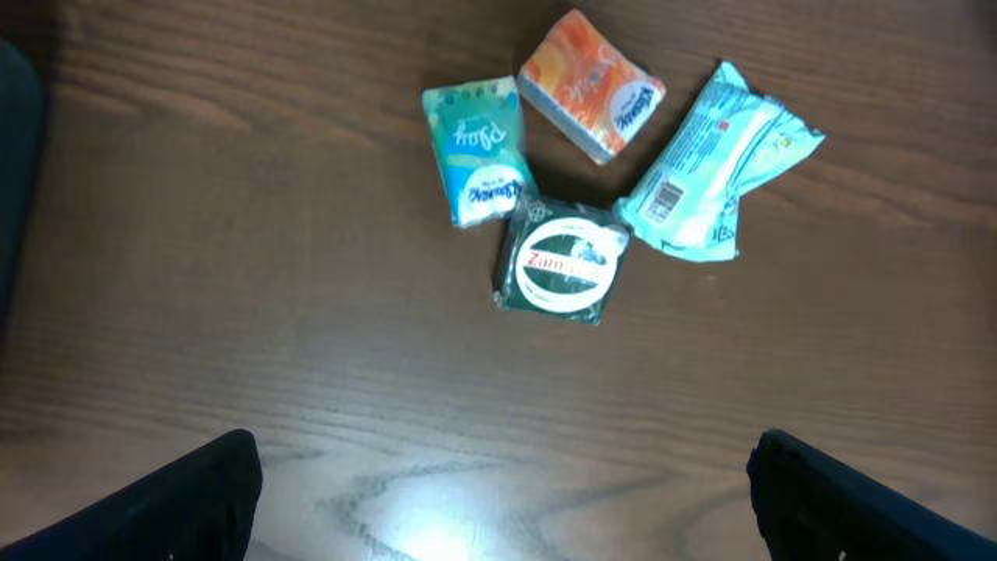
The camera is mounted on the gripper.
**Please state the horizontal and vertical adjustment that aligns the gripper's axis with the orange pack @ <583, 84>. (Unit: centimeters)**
right: 5 centimeters, up: 5 centimeters

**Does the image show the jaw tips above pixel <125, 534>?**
yes

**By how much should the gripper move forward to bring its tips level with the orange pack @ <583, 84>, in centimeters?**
approx. 23 centimeters

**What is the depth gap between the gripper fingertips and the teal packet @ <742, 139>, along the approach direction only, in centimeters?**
approx. 23 centimeters

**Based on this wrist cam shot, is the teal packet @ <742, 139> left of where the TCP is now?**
no

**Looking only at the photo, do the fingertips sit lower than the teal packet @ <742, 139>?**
yes

